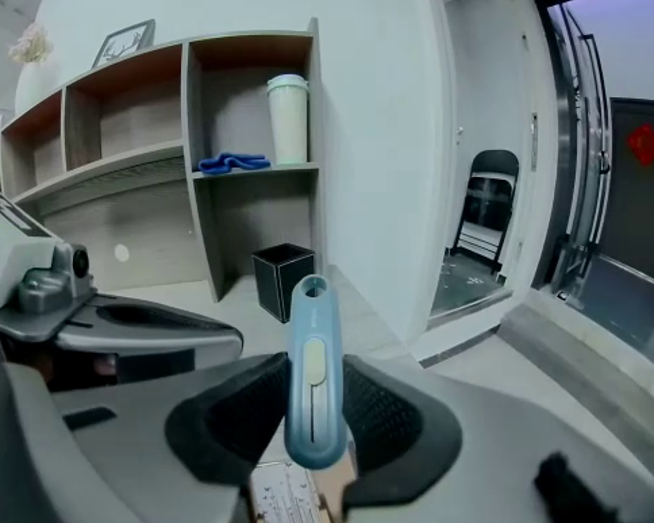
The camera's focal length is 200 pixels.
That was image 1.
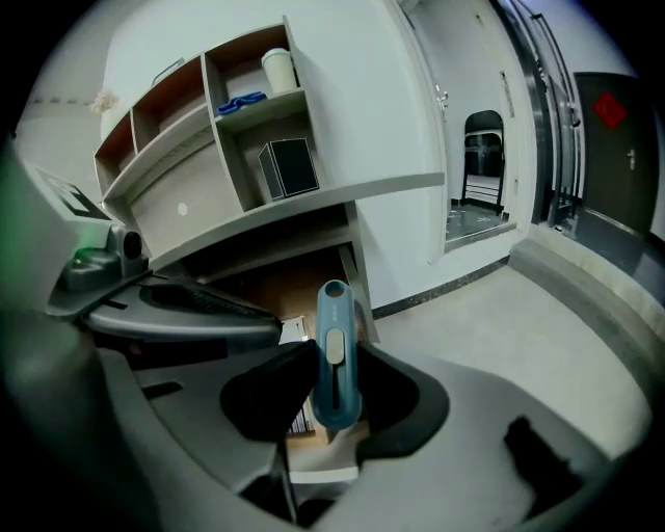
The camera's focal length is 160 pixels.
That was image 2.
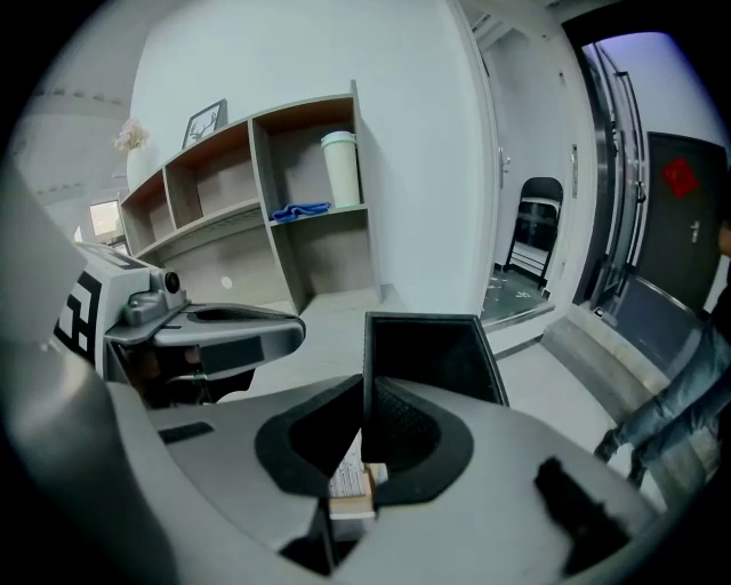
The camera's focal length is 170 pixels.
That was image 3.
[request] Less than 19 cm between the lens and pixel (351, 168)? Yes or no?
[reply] no
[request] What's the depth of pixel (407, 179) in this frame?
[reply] I'd estimate 47.5 cm.
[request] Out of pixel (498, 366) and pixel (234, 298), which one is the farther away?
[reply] Pixel (498, 366), by depth.
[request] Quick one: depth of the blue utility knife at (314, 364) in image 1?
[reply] It's roughly 10.2 cm from the lens.
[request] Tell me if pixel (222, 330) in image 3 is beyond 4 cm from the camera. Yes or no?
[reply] yes
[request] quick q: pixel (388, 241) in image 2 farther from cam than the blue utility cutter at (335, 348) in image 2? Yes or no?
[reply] yes
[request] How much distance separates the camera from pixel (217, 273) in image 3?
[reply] The depth is 51.9 cm.
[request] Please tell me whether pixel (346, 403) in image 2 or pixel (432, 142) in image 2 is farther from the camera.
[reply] That would be pixel (432, 142) in image 2.
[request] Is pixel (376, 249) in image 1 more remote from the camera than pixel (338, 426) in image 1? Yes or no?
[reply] yes
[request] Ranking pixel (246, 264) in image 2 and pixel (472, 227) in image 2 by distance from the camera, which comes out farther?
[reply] Pixel (472, 227) in image 2 is farther.
